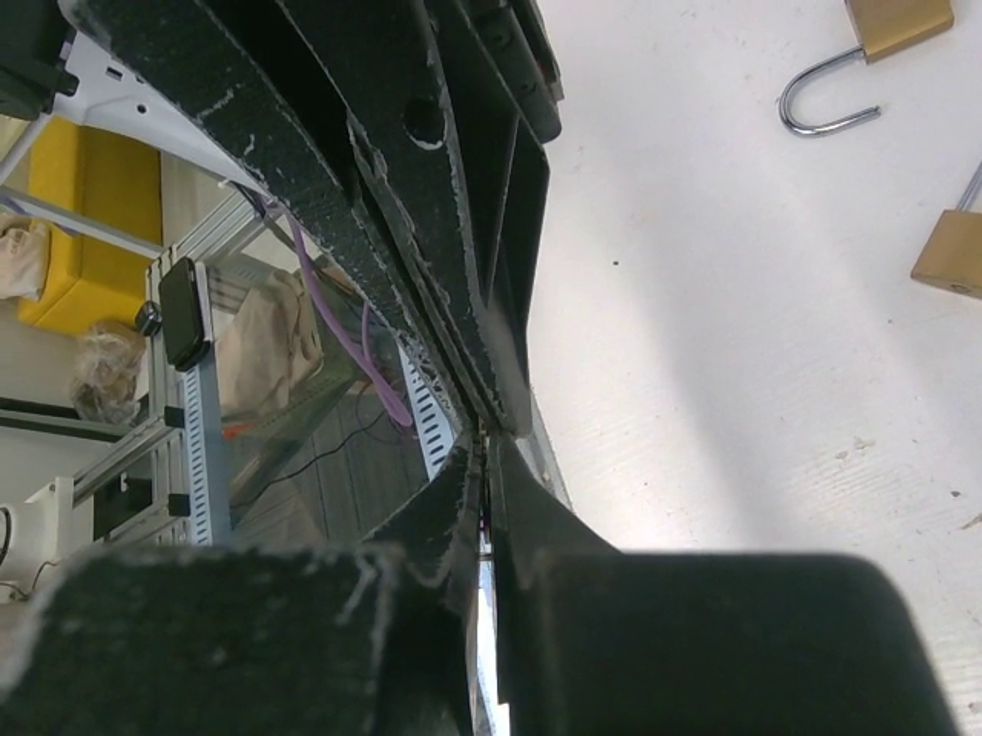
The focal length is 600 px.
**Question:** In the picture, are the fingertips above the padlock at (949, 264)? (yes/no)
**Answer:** No.

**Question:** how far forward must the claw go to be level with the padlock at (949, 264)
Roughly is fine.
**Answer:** I'd say 0.20 m.

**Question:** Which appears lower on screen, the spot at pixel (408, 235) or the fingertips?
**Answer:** In the frame, the fingertips appear lower than the spot at pixel (408, 235).

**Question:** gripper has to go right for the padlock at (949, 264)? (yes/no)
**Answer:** yes

